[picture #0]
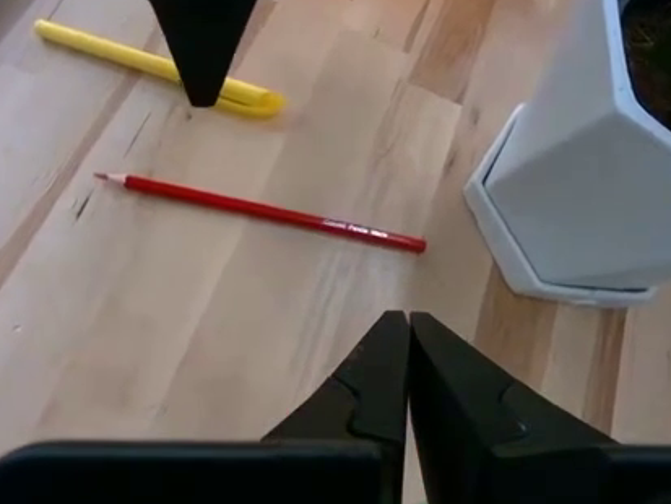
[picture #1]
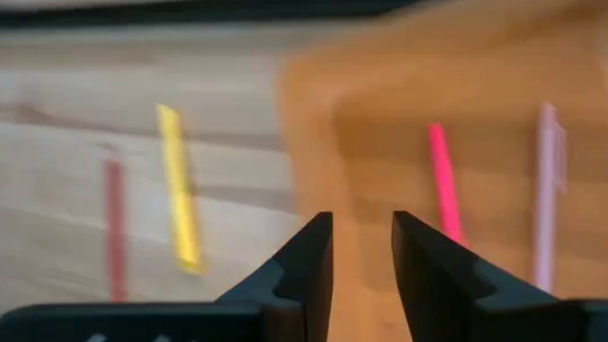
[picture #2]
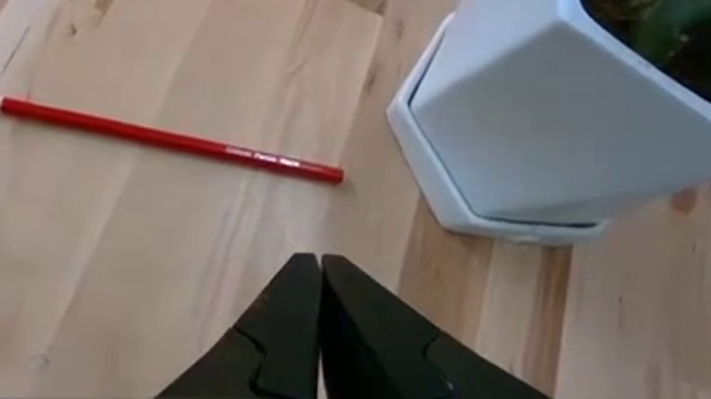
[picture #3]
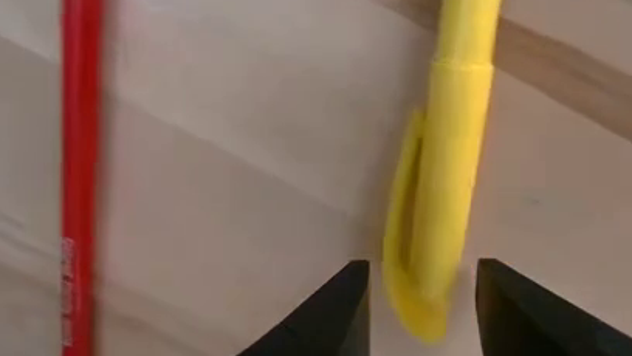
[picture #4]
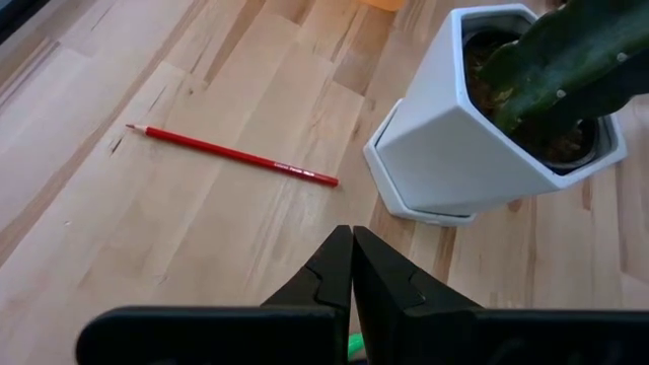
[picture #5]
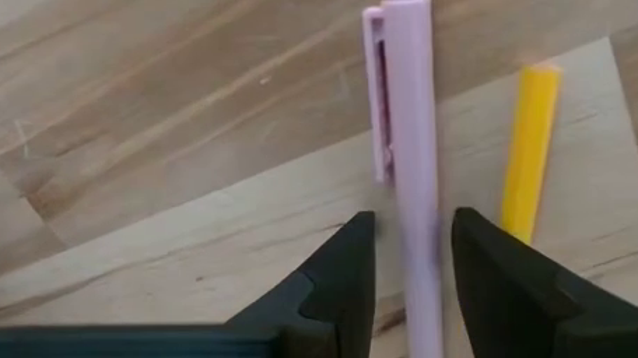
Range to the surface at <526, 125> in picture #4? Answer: 20.3 cm
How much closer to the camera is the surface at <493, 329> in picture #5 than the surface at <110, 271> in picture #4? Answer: 14.0 cm
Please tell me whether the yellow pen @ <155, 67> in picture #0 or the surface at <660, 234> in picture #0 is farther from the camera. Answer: The yellow pen @ <155, 67> in picture #0
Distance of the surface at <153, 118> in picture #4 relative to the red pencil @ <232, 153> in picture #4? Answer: 6.8 cm
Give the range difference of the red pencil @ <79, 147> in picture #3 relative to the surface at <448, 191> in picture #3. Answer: 2.6 cm
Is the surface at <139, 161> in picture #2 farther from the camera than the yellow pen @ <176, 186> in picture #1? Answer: No
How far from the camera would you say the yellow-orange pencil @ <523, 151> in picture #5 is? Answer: 9.2 cm
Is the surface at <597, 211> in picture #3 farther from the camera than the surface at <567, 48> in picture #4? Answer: No
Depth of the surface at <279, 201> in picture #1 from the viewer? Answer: 27.7 cm
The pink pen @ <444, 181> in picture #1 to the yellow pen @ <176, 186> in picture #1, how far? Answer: 21.4 cm
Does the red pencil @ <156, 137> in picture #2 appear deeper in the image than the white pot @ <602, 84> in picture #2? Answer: Yes
